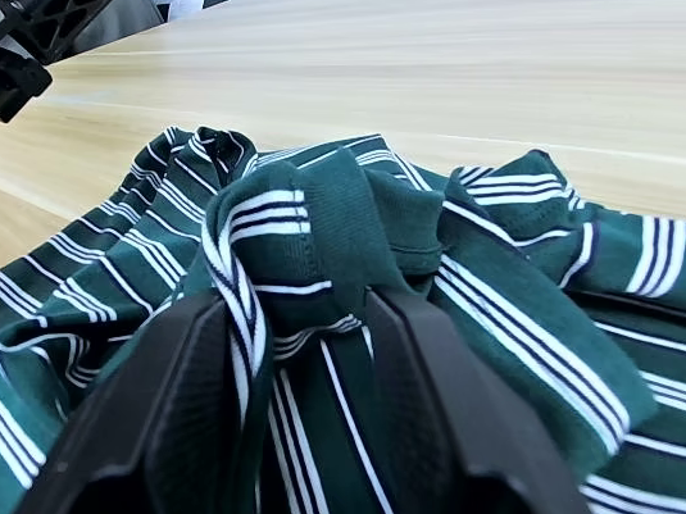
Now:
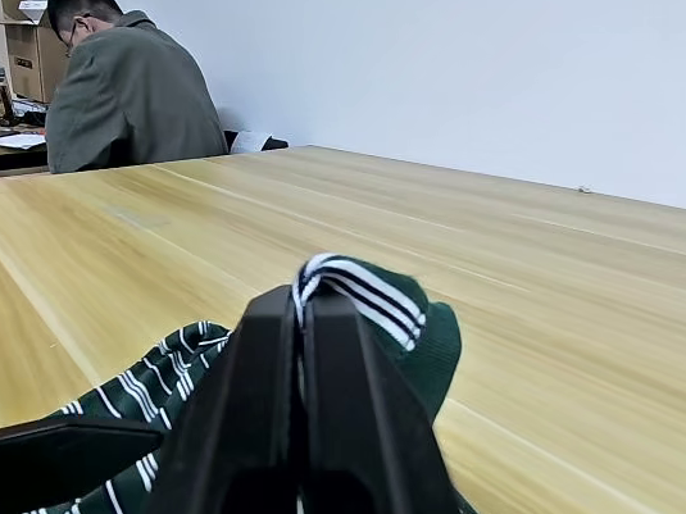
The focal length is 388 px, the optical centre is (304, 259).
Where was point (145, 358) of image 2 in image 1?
[121, 187]
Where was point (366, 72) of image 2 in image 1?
out of view
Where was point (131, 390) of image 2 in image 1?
[112, 211]
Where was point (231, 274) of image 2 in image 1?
[195, 111]
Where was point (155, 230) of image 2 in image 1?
[104, 99]
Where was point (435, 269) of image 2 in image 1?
[417, 49]
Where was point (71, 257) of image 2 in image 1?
[21, 142]
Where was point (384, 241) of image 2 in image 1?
[355, 43]
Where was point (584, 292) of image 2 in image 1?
[583, 24]
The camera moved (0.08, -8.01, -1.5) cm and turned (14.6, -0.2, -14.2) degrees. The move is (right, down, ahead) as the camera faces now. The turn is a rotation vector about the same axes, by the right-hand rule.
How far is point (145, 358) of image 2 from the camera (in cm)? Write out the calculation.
Match in image 1: (121, 187)
Lens distortion: small
With the camera's turn undone = (121, 187) rotated by (-14.6, 0.2, 14.2) degrees = (138, 245)
Parallax in y = 245 - 358 = -113 px
Pixels from centre = 245 - 259 = -14 px
Depth = (focal length * move down - pixels from centre * move ahead) / parallax = (388 * (-8.01) - (-14) * (-1.5)) / (-113) = (-3107.88 - 21) / (-113) = -3128.88 / (-113) = 27.7 cm
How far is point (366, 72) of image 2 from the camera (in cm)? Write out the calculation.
Match in image 1: out of view, so can't triangulate
Depth ≈ 93.8 cm
